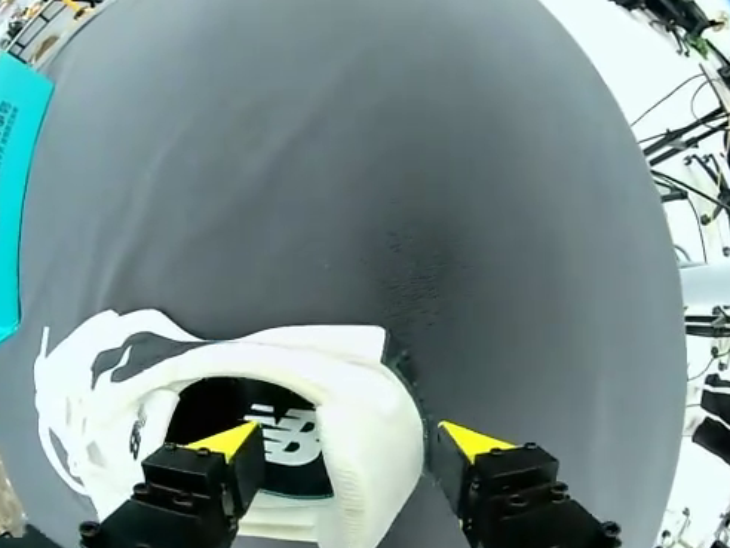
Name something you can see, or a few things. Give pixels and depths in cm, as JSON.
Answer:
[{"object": "dark insole", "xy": [282, 456], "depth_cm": 12.4}]

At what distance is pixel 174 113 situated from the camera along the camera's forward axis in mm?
205

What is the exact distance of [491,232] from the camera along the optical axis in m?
0.19

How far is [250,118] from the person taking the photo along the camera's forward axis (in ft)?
0.66

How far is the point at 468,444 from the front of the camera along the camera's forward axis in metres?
0.08

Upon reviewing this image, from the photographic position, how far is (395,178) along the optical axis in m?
0.19

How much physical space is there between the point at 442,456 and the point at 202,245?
7.33 inches

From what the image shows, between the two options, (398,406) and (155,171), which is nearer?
(398,406)

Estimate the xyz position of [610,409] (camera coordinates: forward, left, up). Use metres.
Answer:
(0.169, -0.192, -0.096)

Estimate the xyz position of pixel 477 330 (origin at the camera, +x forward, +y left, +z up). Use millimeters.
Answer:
(179, -68, -33)

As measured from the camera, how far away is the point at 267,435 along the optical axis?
131 millimetres

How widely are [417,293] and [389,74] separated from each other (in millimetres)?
164

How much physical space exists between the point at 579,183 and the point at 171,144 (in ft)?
1.03

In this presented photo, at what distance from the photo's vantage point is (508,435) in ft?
0.56

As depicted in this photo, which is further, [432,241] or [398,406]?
[432,241]

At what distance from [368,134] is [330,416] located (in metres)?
0.18

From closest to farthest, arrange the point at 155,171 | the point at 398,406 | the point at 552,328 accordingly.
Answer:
the point at 398,406 < the point at 552,328 < the point at 155,171

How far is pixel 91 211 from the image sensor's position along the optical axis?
19.8 cm
